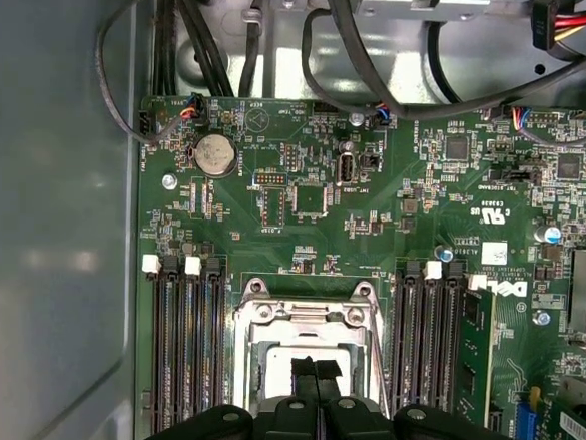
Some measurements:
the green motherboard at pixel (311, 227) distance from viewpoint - 20.4 cm
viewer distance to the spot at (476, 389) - 18.2 cm
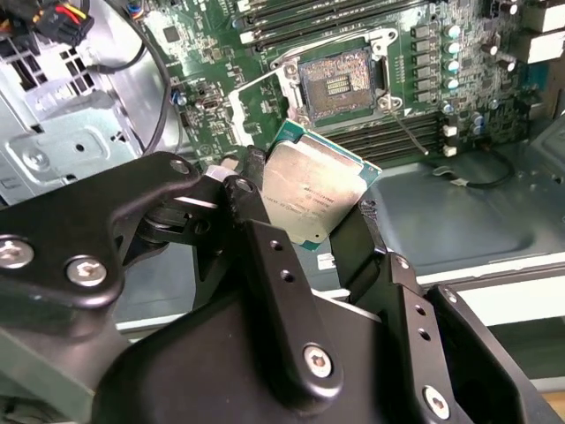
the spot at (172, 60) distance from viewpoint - 28.7 cm
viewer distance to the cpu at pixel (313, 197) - 14.7 cm
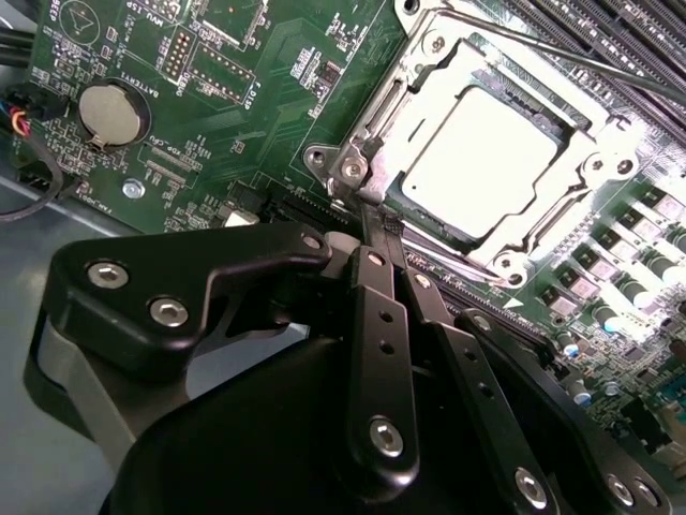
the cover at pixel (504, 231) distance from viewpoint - 15.6 cm
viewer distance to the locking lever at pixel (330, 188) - 15.1 cm
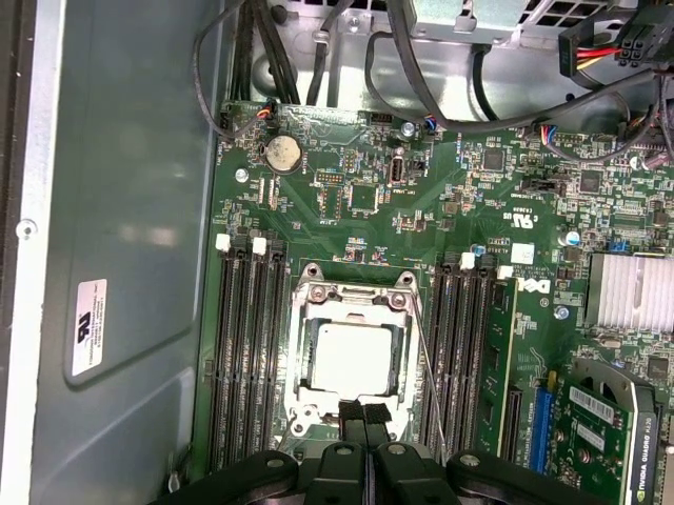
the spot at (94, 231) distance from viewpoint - 13.5 cm
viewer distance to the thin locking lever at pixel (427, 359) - 24.3 cm
